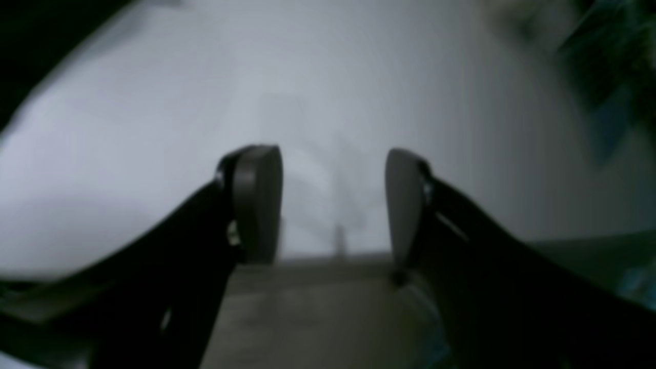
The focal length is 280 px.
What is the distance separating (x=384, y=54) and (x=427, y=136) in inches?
3.77

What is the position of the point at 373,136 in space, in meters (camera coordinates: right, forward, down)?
(0.042, 0.268, -0.047)

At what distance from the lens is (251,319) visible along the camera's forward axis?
0.661 ft

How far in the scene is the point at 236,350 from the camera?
7.65 inches

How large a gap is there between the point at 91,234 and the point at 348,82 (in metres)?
0.22

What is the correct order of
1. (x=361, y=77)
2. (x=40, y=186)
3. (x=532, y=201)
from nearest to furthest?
(x=40, y=186) < (x=361, y=77) < (x=532, y=201)

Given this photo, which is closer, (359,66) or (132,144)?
(132,144)

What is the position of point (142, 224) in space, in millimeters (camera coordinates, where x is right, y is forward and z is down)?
(-117, 176, 25)

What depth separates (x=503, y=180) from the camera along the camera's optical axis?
35.3 centimetres

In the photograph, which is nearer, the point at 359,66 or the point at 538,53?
the point at 359,66

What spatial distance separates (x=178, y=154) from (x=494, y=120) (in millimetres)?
365

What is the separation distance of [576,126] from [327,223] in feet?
1.53

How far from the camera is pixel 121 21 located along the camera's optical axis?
7.04 inches

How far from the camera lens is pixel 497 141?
0.36m

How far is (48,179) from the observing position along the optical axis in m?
0.16

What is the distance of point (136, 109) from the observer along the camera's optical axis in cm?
17.9

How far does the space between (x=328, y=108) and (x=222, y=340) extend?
196 mm

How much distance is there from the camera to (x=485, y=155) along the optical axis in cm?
34.4

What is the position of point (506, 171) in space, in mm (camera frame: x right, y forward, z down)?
(228, 359, -17)

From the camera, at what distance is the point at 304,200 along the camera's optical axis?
9.02 inches

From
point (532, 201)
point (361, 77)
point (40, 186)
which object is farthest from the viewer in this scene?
point (532, 201)

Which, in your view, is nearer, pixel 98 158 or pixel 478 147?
pixel 98 158
